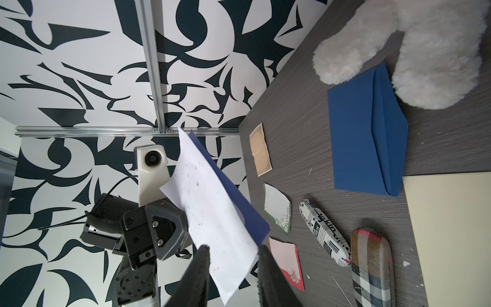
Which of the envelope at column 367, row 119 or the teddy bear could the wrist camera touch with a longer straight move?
The envelope

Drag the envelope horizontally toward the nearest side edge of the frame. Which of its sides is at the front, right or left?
Right

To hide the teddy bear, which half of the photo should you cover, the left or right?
Right

